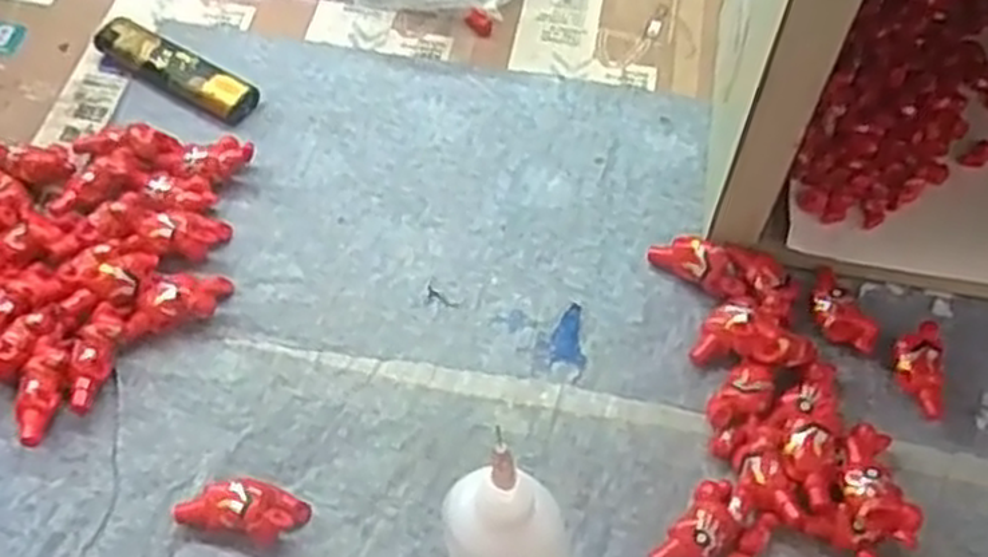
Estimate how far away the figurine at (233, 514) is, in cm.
33.0
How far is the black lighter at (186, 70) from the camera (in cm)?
43.8
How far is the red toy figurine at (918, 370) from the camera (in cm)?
36.5
